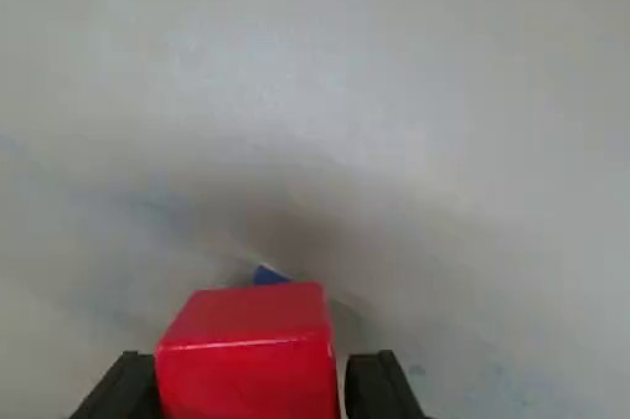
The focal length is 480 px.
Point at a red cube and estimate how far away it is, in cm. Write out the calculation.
Location: (246, 365)
Endpoints: (161, 400), (337, 383)
Span in the image = sqrt((337 - 161)**2 + (400 - 383)**2) = 177 px
Physical span ~ 4.5 cm
Depth = focal length * physical span / span in the image = 480 * 4.5 / 177 = 12.2 cm
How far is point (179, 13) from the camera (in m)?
0.218
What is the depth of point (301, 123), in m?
0.223
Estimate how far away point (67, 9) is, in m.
0.218
